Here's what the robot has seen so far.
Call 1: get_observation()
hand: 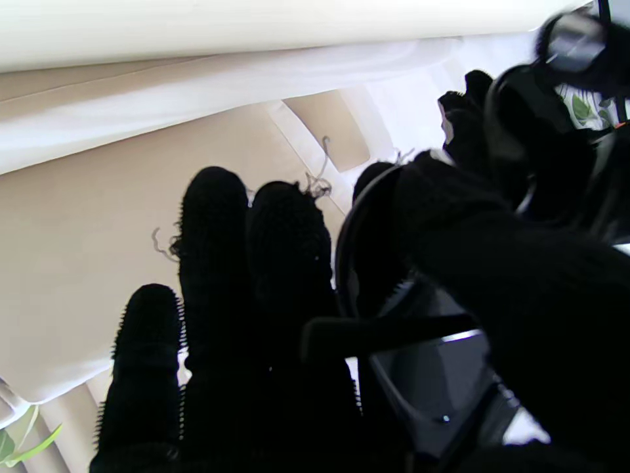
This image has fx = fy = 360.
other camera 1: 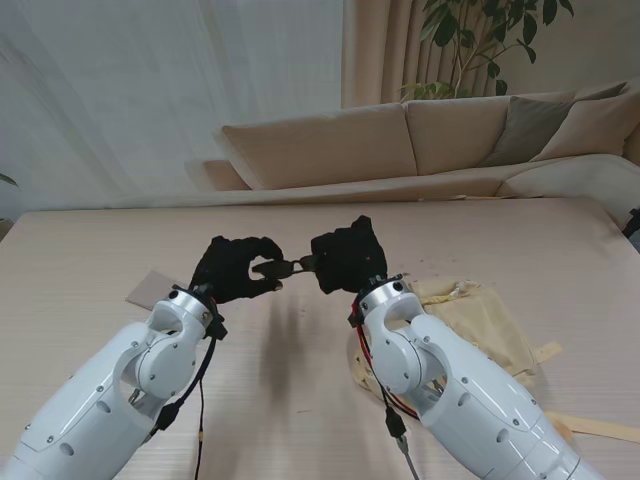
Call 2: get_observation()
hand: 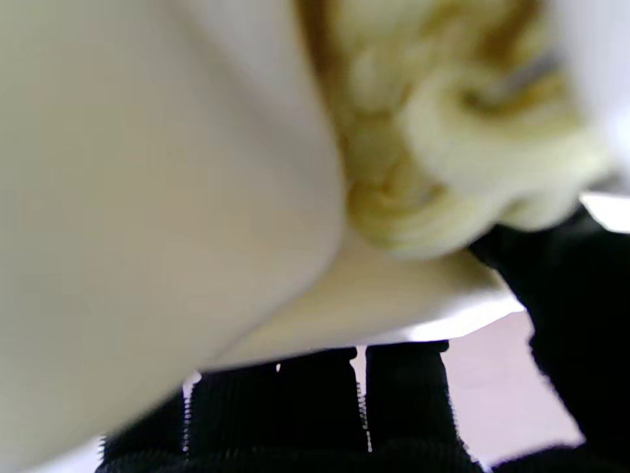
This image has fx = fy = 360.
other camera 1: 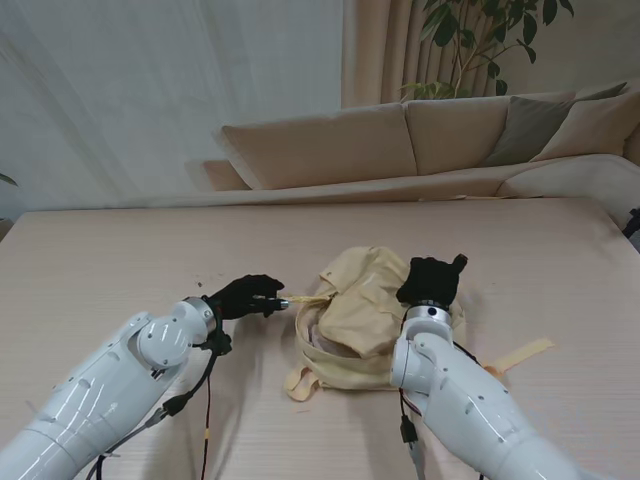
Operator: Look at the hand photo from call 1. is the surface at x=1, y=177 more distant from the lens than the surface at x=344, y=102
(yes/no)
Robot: No
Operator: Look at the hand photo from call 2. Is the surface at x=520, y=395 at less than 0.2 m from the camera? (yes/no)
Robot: No
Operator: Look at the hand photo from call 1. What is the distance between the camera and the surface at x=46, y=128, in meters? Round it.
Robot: Approximately 0.36 m.
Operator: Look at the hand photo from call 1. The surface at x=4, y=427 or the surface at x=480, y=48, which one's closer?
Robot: The surface at x=4, y=427 is closer to the camera.
